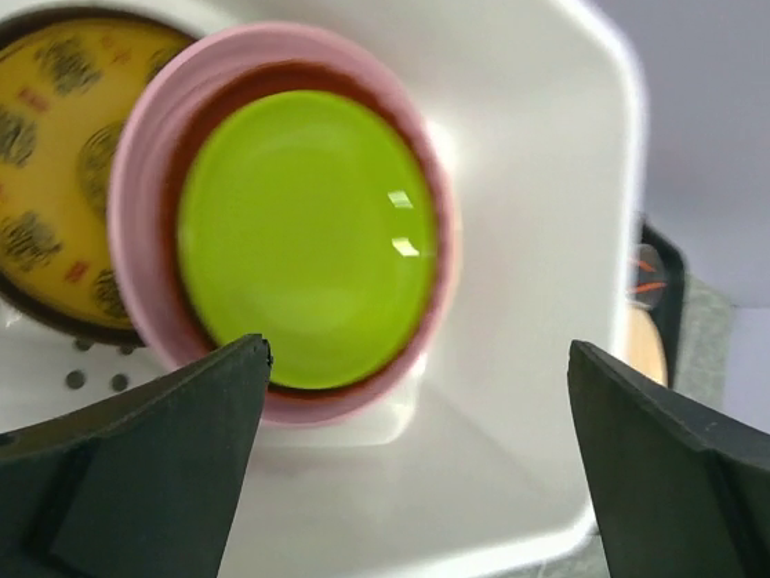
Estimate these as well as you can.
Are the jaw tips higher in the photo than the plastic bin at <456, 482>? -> yes
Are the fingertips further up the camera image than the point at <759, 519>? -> yes
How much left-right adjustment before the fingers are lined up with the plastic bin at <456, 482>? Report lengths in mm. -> right 15 mm
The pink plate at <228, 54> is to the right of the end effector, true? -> no
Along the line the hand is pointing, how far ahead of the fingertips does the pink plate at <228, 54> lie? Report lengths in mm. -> 149 mm
